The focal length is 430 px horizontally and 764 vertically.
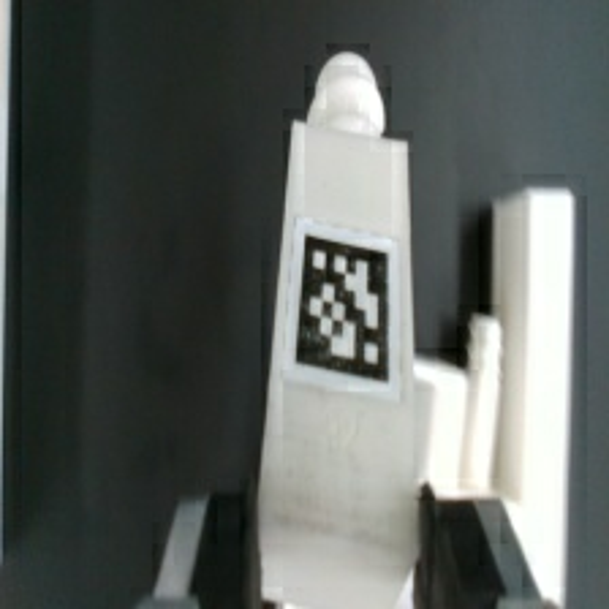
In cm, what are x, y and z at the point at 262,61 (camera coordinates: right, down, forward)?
(-2.2, -6.4, 20.5)

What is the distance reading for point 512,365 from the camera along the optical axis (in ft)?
0.66

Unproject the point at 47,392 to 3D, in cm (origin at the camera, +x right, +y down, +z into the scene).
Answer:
(-11.8, 2.4, 19.5)

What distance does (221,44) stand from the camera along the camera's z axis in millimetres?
203

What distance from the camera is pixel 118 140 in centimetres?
19.7

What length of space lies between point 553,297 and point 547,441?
0.120 ft

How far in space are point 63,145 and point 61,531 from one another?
0.10 meters

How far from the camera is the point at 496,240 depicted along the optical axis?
217 mm

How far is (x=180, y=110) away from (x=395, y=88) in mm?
104

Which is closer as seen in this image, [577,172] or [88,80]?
[88,80]

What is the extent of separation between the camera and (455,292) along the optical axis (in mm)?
216

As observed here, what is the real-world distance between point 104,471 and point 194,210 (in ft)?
0.26

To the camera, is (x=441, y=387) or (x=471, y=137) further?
(x=471, y=137)

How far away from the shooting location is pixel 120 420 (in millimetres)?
199

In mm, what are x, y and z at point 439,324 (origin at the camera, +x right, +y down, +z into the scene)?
(65, 7, 215)

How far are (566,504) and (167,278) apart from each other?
8.31 inches

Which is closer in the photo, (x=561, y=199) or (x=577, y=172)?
(x=561, y=199)

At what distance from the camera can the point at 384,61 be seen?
212 millimetres

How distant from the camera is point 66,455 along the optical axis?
196 millimetres

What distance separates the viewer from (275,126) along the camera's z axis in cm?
20.6

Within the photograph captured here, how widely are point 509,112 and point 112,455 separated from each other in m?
0.21
